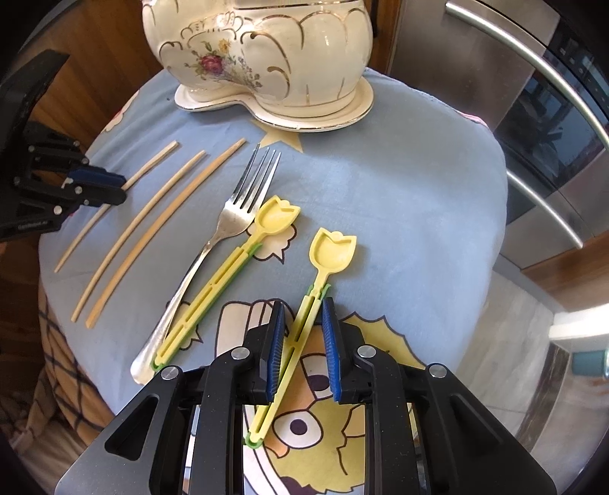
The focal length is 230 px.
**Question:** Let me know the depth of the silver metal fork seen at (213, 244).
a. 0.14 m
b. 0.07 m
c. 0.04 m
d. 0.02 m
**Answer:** a. 0.14 m

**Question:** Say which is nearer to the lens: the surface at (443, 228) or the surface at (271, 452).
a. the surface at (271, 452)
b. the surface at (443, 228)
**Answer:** a. the surface at (271, 452)

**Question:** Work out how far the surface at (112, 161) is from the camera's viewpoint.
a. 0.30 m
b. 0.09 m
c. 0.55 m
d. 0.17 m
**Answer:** d. 0.17 m

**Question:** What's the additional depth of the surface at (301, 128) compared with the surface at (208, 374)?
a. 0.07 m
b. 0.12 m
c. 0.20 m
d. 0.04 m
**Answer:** a. 0.07 m

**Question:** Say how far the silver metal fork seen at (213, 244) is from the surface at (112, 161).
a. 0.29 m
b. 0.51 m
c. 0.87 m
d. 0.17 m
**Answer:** d. 0.17 m

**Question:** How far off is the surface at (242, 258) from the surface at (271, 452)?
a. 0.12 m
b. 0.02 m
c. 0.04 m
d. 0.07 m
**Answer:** a. 0.12 m

